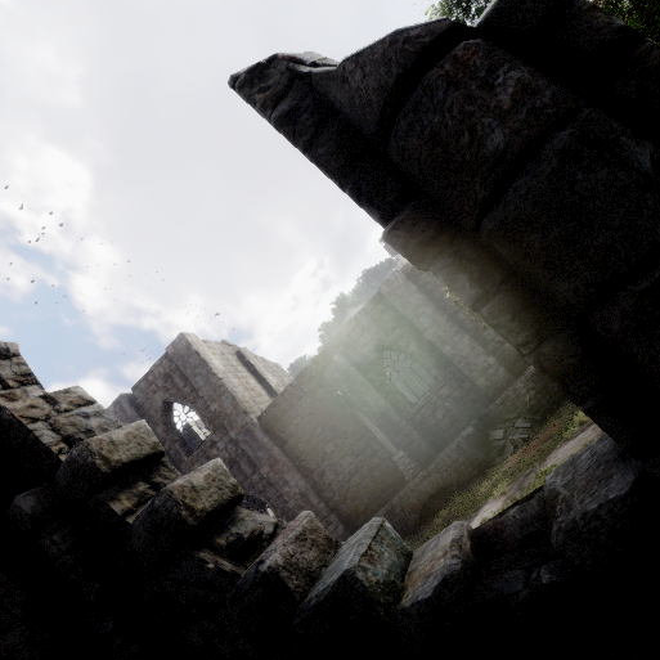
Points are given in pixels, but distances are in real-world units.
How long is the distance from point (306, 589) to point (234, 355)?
23429 millimetres

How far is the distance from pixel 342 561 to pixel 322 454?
16735 mm

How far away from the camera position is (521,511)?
9.60 feet

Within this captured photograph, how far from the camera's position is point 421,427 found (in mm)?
18293

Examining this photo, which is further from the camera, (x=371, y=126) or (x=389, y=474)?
(x=389, y=474)

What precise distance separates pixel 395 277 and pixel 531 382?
7296 millimetres

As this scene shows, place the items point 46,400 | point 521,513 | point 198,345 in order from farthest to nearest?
point 198,345, point 46,400, point 521,513

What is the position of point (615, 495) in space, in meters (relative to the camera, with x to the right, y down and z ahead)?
(1.48, 0.86, 2.09)

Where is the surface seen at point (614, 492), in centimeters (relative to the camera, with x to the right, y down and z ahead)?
(149, 85, 211)

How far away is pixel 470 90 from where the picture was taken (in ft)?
5.67

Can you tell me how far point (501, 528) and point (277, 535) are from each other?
1914 millimetres

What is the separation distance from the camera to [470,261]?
2.07m

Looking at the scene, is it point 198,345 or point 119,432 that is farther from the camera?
point 198,345

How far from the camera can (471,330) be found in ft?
59.5

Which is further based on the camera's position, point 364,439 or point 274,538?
point 364,439

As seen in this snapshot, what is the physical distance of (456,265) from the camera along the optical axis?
210 centimetres

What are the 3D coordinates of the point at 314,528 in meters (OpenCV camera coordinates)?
(-0.13, 1.75, 3.63)

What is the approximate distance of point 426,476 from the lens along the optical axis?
16142 mm

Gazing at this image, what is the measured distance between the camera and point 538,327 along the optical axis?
6.44ft

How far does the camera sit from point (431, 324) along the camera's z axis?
18.3m

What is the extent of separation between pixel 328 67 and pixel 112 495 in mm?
3911

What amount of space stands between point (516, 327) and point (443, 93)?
1.12 metres

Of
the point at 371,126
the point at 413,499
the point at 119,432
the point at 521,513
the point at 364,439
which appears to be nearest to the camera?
the point at 371,126
